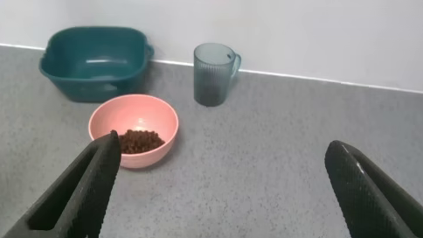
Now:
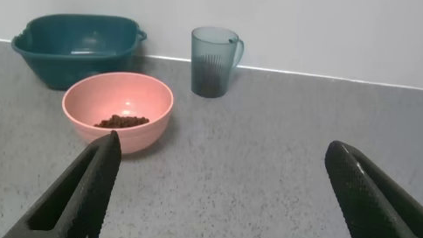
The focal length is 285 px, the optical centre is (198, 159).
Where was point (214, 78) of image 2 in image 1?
[214, 89]
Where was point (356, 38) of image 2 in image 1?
[346, 45]
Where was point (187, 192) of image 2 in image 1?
[189, 200]
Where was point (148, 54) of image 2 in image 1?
[155, 59]
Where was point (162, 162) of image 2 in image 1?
[170, 172]
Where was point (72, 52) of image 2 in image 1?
[87, 61]
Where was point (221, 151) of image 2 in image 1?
[218, 161]
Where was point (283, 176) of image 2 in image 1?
[268, 184]
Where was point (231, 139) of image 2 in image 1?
[227, 149]
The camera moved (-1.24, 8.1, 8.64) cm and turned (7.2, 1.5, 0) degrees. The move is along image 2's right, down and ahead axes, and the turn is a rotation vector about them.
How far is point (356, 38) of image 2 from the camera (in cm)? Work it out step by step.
Match in image 1: (346, 45)
Lens distortion: small
Without the rotation = (346, 45) rotated by (-7.2, -1.5, 0) degrees = (331, 86)
Parallax in y = 86 - 38 = 48 px
Pixels from centre = 86 - 159 = -73 px
Depth = (focal length * move down - pixels from centre * move ahead) / parallax = (285 * 8.1 - (-73) * 8.64) / 48 = (2308.5 - (-630.72)) / 48 = 2939.22 / 48 = 61.2 cm
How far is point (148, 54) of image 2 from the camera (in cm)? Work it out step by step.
Match in image 1: (155, 59)
Lens distortion: small
Without the rotation = (155, 59) rotated by (-7.2, -1.5, 0) degrees = (149, 97)
Parallax in y = 97 - 54 = 43 px
Pixels from centre = 97 - 159 = -62 px
Depth = (focal length * move down - pixels from centre * move ahead) / parallax = (285 * 8.1 - (-62) * 8.64) / 43 = (2308.5 - (-535.68)) / 43 = 2844.18 / 43 = 66.1 cm
